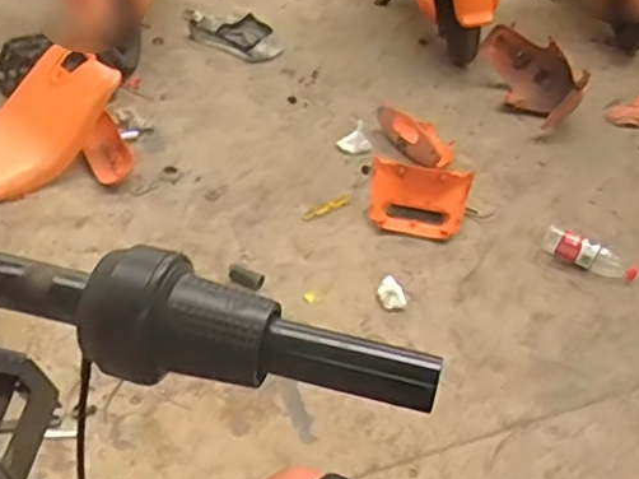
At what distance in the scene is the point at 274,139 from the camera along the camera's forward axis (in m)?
2.123

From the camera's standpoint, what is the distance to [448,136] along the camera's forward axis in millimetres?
2280

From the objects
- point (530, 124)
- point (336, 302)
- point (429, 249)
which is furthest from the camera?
point (530, 124)

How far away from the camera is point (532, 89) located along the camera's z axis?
2.443 m

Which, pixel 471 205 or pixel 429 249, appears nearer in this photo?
pixel 429 249

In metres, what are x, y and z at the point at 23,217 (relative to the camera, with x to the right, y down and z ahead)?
(-0.691, -0.052, 1.753)

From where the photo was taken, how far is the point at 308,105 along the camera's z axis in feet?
7.519

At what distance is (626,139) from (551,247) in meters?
0.779

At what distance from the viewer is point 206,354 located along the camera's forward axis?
0.274 metres

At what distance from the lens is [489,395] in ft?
4.659

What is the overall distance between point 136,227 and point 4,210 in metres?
0.304

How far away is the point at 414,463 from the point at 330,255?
580 millimetres

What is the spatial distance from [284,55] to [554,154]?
940mm

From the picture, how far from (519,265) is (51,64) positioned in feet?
3.978

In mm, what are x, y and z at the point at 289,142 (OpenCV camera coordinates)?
(-85, -275, 2126)

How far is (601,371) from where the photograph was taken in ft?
4.827

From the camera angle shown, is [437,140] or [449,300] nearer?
[449,300]

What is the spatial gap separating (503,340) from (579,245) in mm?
354

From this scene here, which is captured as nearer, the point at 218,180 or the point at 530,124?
the point at 218,180

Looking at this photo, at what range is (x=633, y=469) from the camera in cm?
129.3

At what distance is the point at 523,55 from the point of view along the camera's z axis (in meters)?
2.440

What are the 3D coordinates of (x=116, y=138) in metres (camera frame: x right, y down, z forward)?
(-0.517, -0.257, 1.919)

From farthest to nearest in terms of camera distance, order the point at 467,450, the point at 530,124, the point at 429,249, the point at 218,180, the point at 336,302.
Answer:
the point at 530,124 → the point at 218,180 → the point at 429,249 → the point at 336,302 → the point at 467,450
